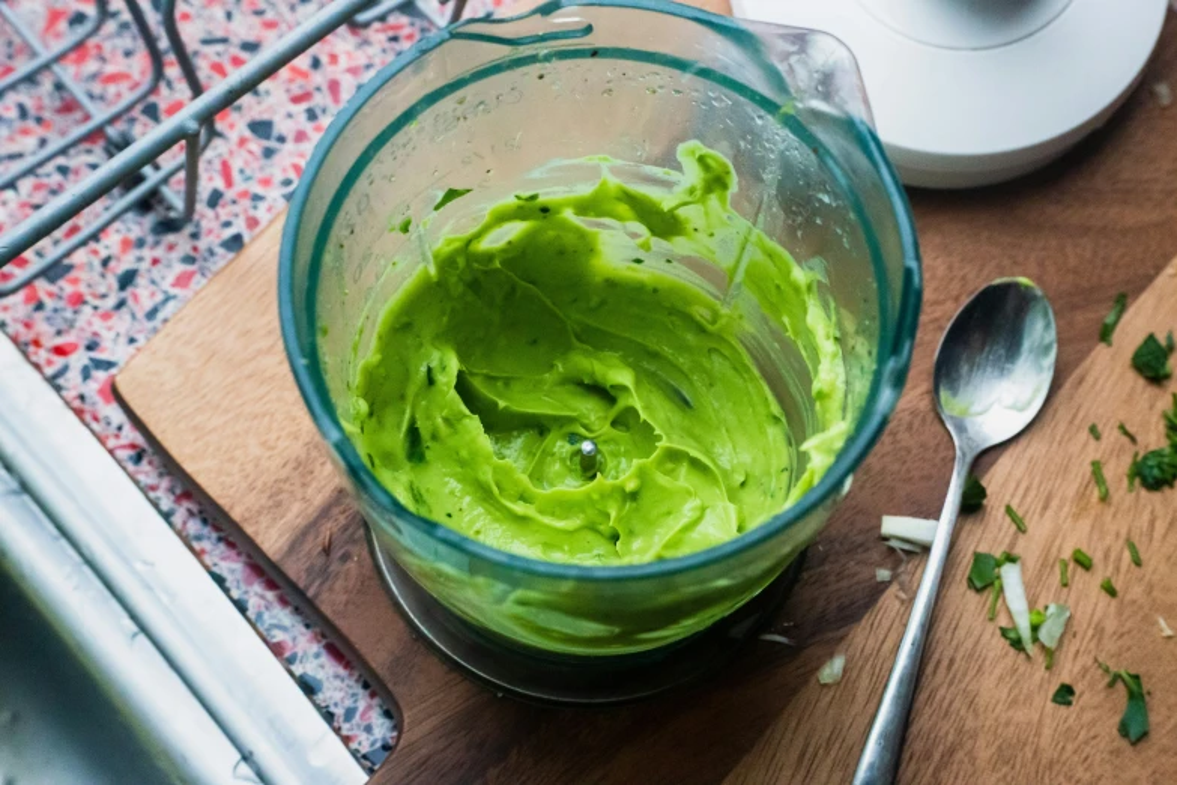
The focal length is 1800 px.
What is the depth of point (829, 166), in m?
0.43
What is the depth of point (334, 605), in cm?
45.5
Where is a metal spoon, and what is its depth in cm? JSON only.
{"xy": [976, 423], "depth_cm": 47.7}
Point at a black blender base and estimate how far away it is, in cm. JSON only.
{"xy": [576, 669], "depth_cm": 44.9}
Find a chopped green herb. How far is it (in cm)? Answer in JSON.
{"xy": [1134, 707], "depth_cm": 45.4}
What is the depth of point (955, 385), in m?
0.48
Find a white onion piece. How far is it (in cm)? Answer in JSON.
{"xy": [1016, 600], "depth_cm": 46.3}
